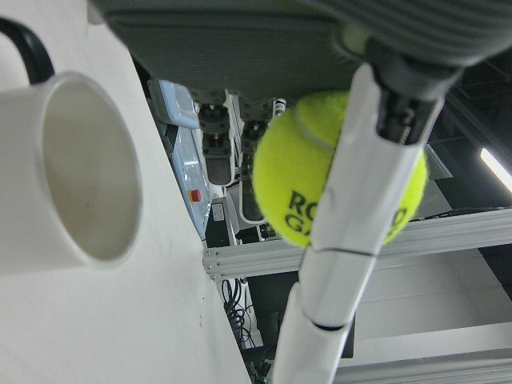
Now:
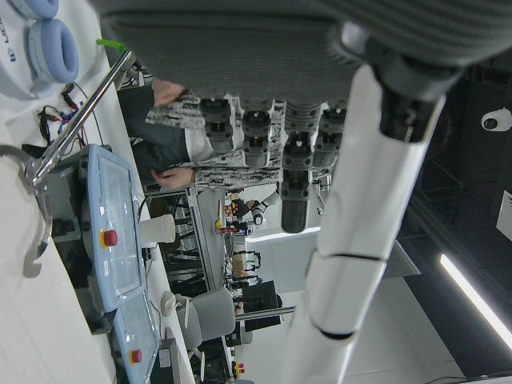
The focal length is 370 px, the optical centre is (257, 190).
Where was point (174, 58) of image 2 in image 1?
on the gripper
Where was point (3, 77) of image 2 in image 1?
out of view
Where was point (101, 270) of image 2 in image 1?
hidden
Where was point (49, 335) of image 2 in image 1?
[123, 106]
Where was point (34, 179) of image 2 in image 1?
out of view
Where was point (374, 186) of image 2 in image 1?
moved
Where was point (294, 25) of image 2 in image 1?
on the gripper
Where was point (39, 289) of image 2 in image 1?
[107, 49]
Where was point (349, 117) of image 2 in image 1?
on the gripper
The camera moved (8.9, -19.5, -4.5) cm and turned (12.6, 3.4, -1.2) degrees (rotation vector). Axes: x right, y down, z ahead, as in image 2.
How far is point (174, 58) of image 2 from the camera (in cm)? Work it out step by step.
In image 1: it moves with the camera, so can't triangulate
Depth by eye ≈ 8.6 cm
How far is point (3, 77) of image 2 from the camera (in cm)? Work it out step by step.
In image 1: out of view, so can't triangulate
Depth by eye ≈ 45.8 cm
